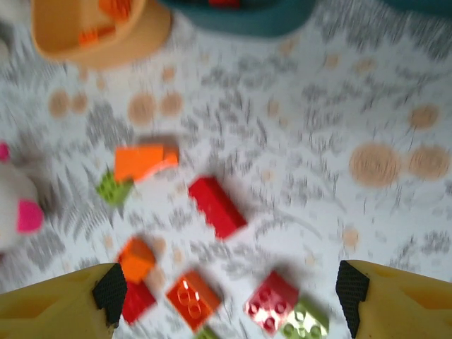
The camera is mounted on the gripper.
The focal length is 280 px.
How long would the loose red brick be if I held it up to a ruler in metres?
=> 0.061
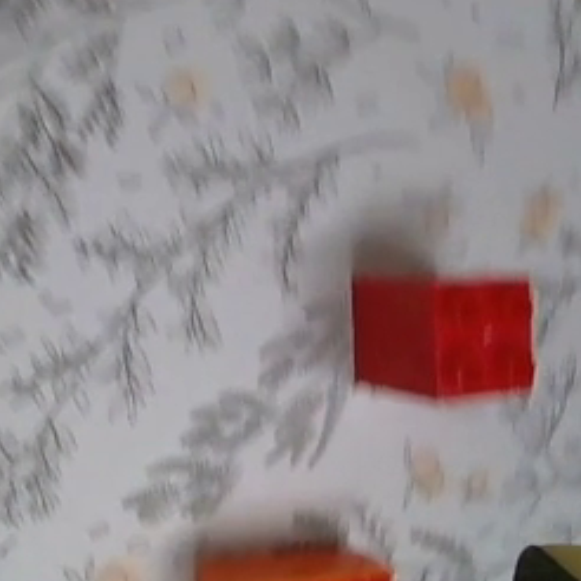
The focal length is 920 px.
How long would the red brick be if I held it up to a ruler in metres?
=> 0.048
